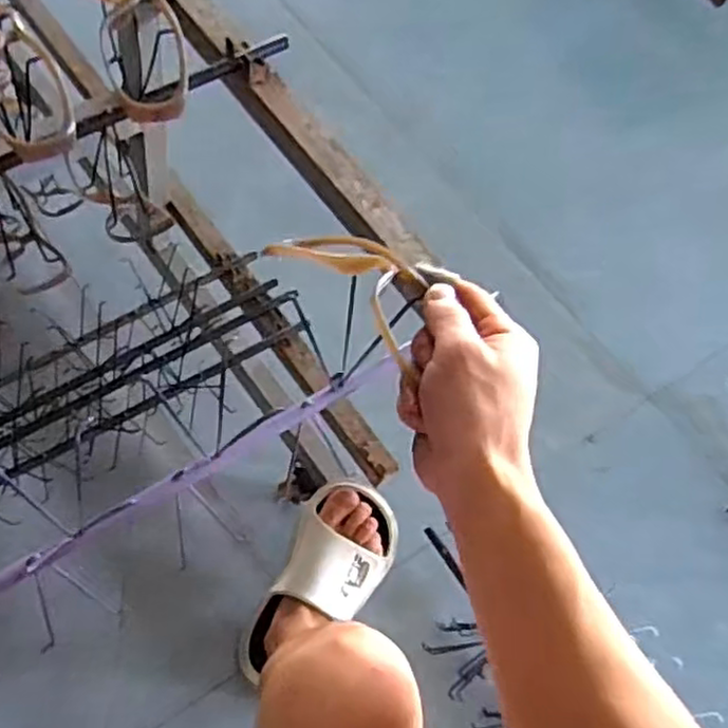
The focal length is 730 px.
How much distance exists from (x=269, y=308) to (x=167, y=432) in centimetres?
17.3

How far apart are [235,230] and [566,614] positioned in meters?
0.799

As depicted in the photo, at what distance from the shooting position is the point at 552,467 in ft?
3.340

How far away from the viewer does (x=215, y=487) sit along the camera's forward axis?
837 millimetres

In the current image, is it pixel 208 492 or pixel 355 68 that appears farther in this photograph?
pixel 355 68

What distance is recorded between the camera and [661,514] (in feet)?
3.183

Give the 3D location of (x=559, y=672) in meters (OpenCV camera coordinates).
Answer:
(0.085, 0.140, 0.338)

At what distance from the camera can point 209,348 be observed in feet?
2.737

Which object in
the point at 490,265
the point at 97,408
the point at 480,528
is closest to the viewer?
the point at 480,528

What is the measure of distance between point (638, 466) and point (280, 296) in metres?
0.514

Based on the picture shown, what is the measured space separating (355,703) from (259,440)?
518mm

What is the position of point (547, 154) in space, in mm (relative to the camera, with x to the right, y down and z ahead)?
(283, -335, 1308)

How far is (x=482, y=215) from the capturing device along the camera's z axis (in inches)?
44.72

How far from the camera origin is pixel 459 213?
1.138 metres

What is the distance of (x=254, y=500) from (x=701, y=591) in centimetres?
54.8

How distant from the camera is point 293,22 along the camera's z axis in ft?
4.171

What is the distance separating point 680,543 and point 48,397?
2.527ft

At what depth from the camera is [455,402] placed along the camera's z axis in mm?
368

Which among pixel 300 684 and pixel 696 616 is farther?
pixel 696 616

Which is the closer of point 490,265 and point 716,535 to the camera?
point 716,535

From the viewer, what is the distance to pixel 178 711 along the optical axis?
73.0cm

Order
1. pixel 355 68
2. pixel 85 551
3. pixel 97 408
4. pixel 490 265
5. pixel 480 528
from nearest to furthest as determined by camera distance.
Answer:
pixel 480 528 → pixel 97 408 → pixel 85 551 → pixel 490 265 → pixel 355 68

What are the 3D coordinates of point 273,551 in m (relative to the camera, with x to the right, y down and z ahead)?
(-0.109, 0.220, 0.831)
